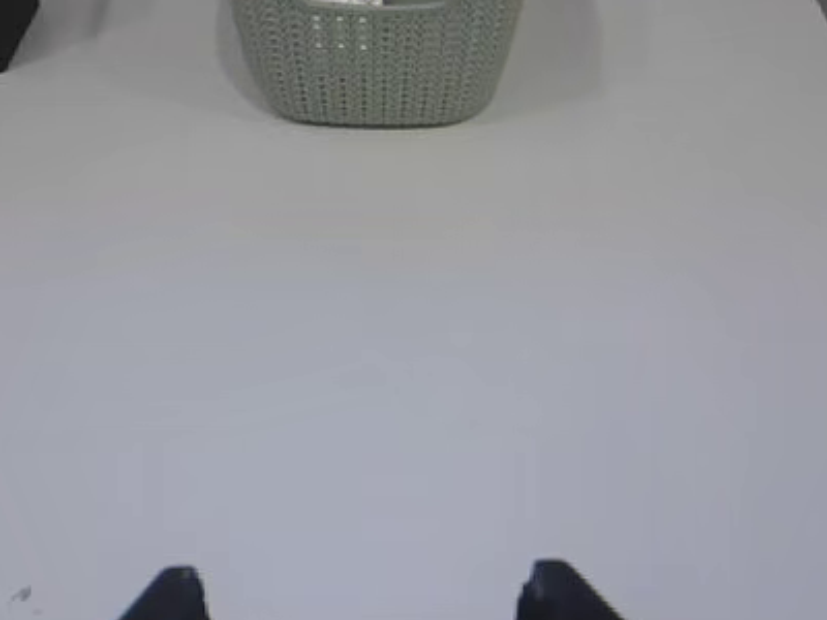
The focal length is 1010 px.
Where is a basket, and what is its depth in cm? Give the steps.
Pixel: (418, 58)
Edges: (236, 24), (515, 24)
Size in pixels = 515 - 236 = 279 px
Actual size ≈ 13.5 cm
Distance = focal length * actual size / size in pixels = 1010 * 13.5 / 279 = 48.9 cm
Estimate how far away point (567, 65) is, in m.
0.56
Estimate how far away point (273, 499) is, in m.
0.39
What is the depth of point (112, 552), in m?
0.37
